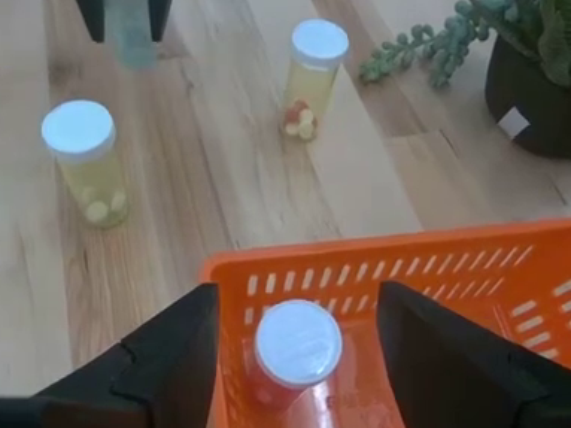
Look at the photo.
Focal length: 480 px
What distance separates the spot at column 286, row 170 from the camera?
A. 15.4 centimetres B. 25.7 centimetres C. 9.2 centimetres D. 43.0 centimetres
B.
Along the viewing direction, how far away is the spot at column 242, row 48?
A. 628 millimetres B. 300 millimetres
B.
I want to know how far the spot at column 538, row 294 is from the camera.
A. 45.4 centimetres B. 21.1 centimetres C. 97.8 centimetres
B.
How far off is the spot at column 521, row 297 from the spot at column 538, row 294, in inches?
0.4 inches
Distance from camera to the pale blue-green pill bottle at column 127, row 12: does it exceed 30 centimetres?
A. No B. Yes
A.
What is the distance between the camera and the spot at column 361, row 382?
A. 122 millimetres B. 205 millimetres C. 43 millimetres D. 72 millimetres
B.
